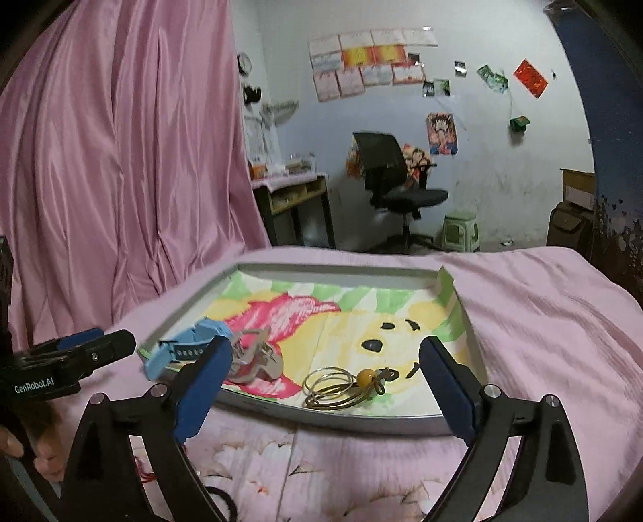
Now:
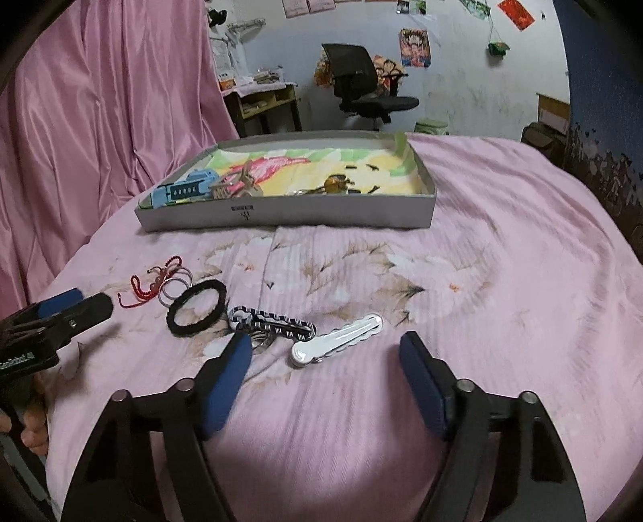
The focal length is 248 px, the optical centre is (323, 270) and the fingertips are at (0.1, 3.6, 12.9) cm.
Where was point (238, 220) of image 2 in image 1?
[250, 409]
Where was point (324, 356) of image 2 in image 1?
out of view
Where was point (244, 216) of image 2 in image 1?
[258, 410]
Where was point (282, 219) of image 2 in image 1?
[303, 421]
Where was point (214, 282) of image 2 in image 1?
[223, 493]
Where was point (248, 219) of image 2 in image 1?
[262, 412]
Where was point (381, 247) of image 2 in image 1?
[416, 491]
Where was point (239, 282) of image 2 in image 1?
[251, 507]
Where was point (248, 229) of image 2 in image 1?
[263, 425]
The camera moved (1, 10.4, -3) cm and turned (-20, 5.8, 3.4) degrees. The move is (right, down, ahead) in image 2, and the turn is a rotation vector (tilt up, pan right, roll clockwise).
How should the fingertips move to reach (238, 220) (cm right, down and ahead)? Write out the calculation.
In image 1: (250, 409)
Lens distortion: too large to triangulate
Depth ≈ 22.8 cm
Right of the camera ≈ -8.3 cm
Down from the camera ≈ -4.9 cm
Offset = (right, down, depth) - fingertips = (-8.3, -4.9, 22.8) - (0.1, 3.6, 12.9) = (-8.4, -8.5, 9.9) cm
Between the fingers? no
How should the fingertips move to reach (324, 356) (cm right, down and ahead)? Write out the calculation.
In image 1: out of view, so can't triangulate
Depth ≈ 12.1 cm
Right of the camera = (x - centre x) · depth / focal length = (324 - 323) · 12.1 / 248 = 0.0 cm
Down from the camera = (y - centre y) · depth / focal length = (356 - 270) · 12.1 / 248 = 4.2 cm
Offset = (right, down, depth) - fingertips = (0.0, 4.2, 12.1) - (0.1, 3.6, 12.9) = (-0.1, 0.6, -0.8) cm
Between the fingers? yes
